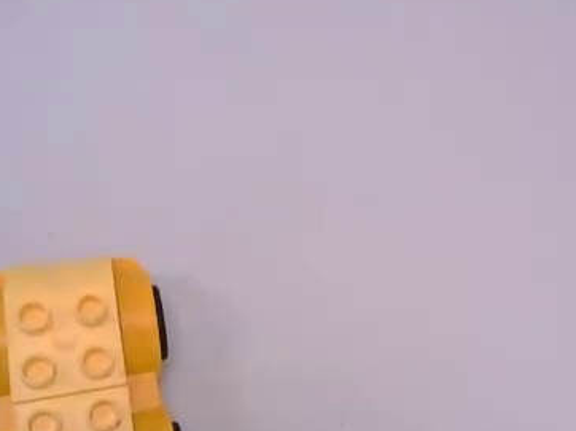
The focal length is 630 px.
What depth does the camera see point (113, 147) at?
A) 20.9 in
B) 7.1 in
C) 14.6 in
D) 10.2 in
D)
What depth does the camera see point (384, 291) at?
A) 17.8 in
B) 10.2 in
B)
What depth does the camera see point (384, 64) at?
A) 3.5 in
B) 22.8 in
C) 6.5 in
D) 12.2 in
D)
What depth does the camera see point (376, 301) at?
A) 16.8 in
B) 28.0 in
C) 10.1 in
C)
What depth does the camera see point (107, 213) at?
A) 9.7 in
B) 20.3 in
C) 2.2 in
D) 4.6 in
A)
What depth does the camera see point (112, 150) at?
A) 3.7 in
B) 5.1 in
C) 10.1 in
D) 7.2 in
C)
